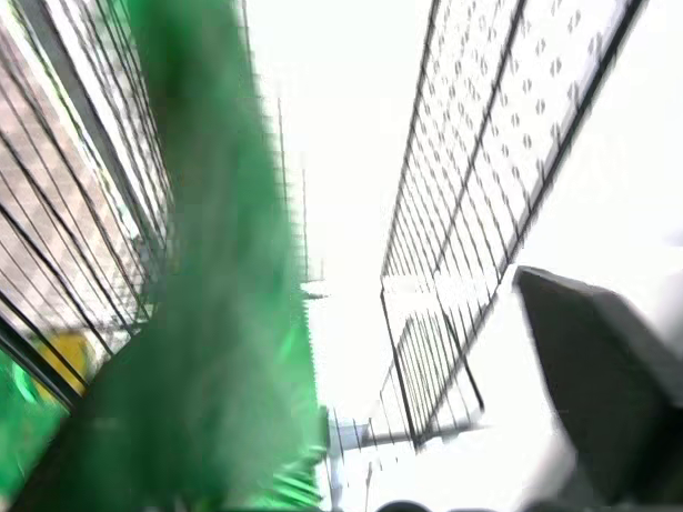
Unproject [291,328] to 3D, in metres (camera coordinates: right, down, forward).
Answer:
(-0.011, 0.017, 0.101)

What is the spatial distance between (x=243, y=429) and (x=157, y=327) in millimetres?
25

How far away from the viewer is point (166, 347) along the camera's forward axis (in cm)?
6.4

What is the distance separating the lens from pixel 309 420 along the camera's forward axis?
9.7cm

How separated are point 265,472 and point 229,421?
14 mm

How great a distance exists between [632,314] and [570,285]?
0.013 meters

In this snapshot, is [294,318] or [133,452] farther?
[294,318]

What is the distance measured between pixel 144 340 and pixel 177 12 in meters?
0.086

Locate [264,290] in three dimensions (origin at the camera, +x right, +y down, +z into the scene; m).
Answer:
(-0.017, 0.008, 0.097)

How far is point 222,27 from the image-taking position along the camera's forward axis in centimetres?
11.7

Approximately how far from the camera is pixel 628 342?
7.2cm

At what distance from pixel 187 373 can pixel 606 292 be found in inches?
2.98

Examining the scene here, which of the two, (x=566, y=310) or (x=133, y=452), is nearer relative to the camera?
(x=133, y=452)

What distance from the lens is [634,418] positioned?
7.0 cm

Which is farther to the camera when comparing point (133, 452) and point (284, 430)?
point (284, 430)

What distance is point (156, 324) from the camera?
0.064 meters

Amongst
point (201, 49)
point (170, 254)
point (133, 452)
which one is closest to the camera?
point (133, 452)

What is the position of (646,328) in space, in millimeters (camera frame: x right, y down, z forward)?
(52, 12, 74)

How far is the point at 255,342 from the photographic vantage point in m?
0.087

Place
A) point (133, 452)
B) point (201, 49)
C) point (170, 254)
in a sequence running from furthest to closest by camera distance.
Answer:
point (201, 49) → point (170, 254) → point (133, 452)

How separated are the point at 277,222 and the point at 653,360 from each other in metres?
0.088

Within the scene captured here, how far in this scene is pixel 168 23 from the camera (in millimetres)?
107

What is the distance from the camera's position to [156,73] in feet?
0.361
